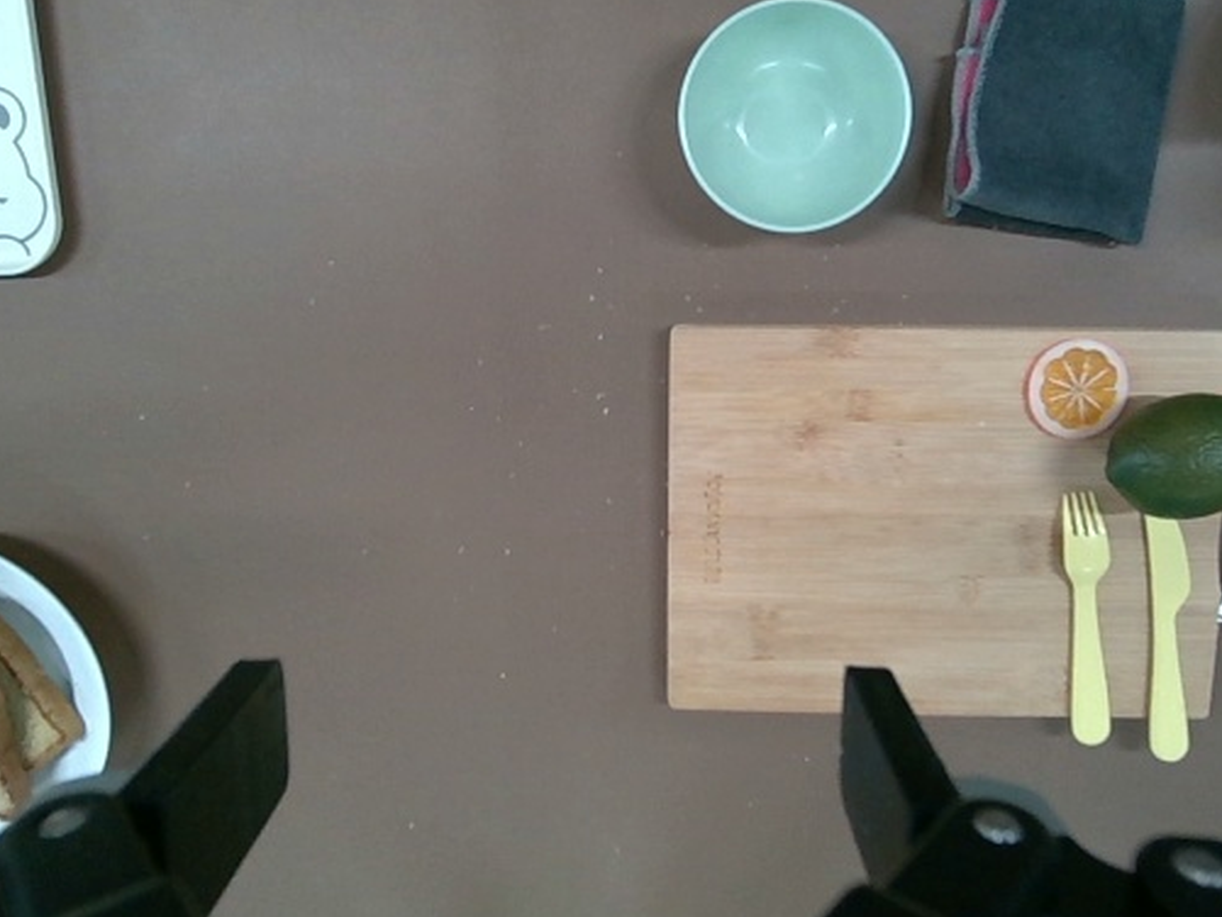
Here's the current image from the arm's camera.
depth of the orange slice
(Unit: meters) No need to be exact. Return JSON.
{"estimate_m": 0.54}

If I drew a straight line from the yellow knife @ <1162, 535> to the orange slice @ <1076, 388>, how long would it be, in meters? No need to be exact. Return JSON.
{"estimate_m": 0.10}

How wide do my fingers need to spread to hold the orange slice, in meters? No need to be exact. Return JSON.
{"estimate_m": 0.06}

The yellow knife — depth, in meters? No need to be exact. Return JSON.
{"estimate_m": 0.55}

